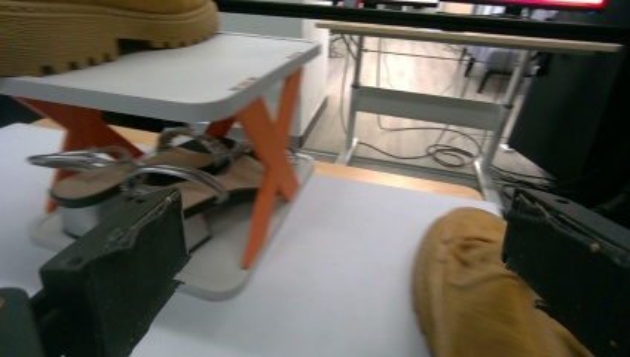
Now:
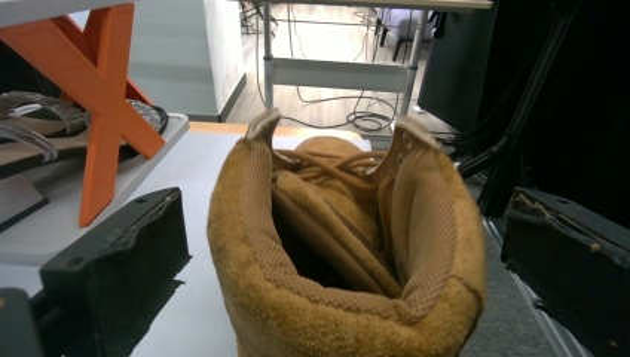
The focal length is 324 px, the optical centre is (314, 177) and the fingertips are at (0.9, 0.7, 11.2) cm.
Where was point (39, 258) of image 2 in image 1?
[212, 294]
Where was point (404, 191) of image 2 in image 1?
out of view
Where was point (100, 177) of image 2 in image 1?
[262, 224]
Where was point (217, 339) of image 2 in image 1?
out of view
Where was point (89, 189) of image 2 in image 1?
[254, 234]
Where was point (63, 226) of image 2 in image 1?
[226, 265]
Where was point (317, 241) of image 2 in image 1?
out of view
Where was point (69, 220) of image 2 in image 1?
[230, 260]
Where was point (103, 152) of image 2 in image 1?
[267, 201]
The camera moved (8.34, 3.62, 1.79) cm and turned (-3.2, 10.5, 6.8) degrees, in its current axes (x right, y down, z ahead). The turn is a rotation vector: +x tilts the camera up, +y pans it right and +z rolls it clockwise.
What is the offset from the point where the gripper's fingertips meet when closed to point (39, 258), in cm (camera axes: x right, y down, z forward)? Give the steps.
In image 1: (212, 294)
Lens distortion: small
Without the rotation = (212, 294) rotated by (3.2, -10.5, -6.8) degrees = (160, 297)
Disparity in x = 160 - 39 = 121 px
Pixels from centre = 160 - 314 = -154 px
Depth = (focal length * move right - pixels from centre * move ahead) / disparity = (324 * 8.34 - (-154) * 1.79) / 121 = (2702.16 - (-275.66)) / 121 = 2977.82 / 121 = 24.6 cm
Right of the camera: about -21.1 cm
Down from the camera: about 6.1 cm
Offset = (right, down, depth) - fingertips = (-21.1, 6.1, 24.6) - (0.9, 0.7, 11.2) = (-22.0, 5.4, 13.4) cm
Would the fingertips close on that exact spot? no
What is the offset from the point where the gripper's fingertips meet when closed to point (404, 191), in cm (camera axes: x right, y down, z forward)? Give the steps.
In image 1: out of view, so can't triangulate
Depth: about 10.9 cm
Right of the camera = (x - centre x) * depth / focal length = (404 - 314) * 10.9 / 324 = 3.0 cm
Down from the camera = (y - centre y) * depth / focal length = (191 - 177) * 10.9 / 324 = 0.5 cm
Offset = (right, down, depth) - fingertips = (3.0, 0.5, 10.9) - (0.9, 0.7, 11.2) = (2.1, -0.2, -0.3) cm
Would the fingertips close on that exact spot? maybe
